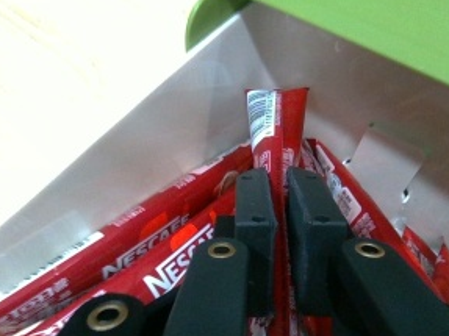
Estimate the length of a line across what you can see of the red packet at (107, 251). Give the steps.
Physical span ≈ 1.4 cm
Edges: (95, 232), (119, 269)
Span in the image = √((119 − 95)² + (269 − 232)²) = 44 px
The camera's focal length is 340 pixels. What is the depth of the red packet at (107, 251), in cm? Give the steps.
Distance from the camera = focal length × physical span / span in the image = 340 × 1.4 / 44 = 10.8 cm
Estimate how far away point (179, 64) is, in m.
0.106
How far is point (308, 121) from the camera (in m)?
0.161
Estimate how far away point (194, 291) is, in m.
0.060
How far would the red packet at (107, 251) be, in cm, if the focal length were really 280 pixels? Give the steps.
Distance from the camera = focal length × physical span / span in the image = 280 × 1.4 / 44 = 8.9 cm
